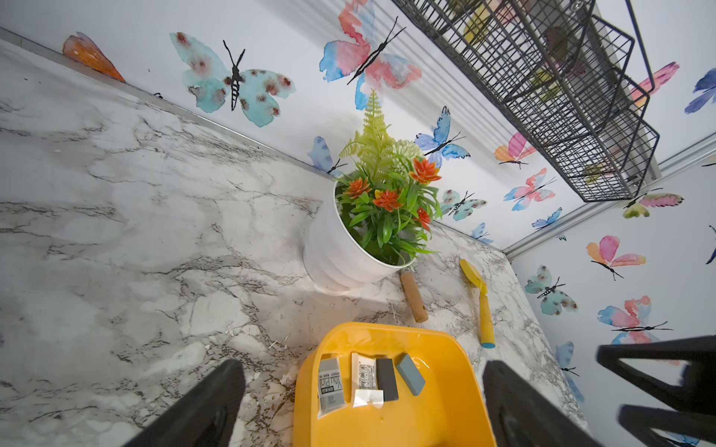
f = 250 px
- how far left right up down to get on the eraser @ column 414, row 379
[inches] Round it.
- Shift it 3 inches right and 9 inches down.
- Is the potted plant @ column 369, row 231 still farther away than 4 inches along the line the tool tip is pointing?
- Yes.
- Tell me if the tool tip is pointed at the potted plant @ column 369, row 231 with no more than 1 inch of miss.
- No.
- Would a 3 inches advance of the TCP along its approach vector fall short of the eraser @ column 414, row 379?
- Yes.
